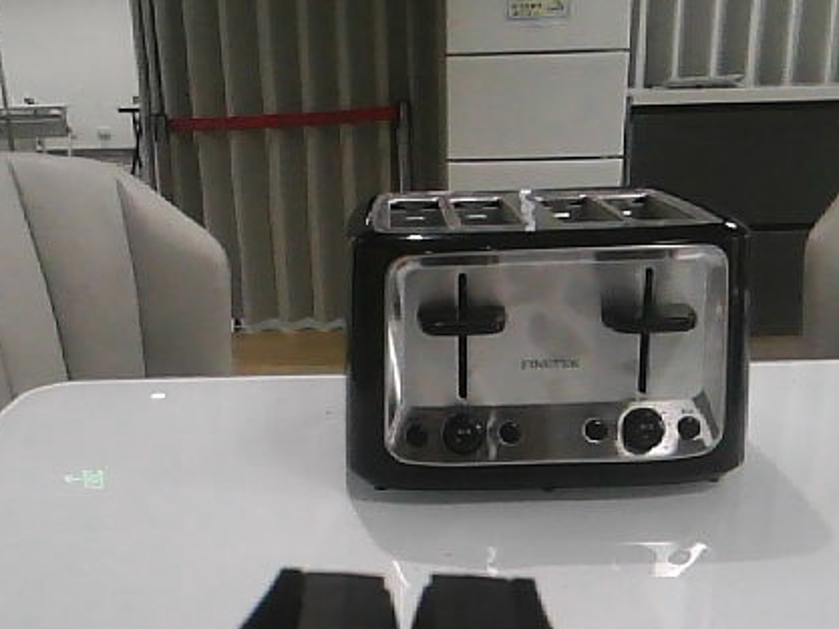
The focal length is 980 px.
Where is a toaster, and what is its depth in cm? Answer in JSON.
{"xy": [548, 344], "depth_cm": 62.1}
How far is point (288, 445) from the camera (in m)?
0.76
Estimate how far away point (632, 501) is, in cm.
64.3
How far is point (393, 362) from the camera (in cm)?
62.3
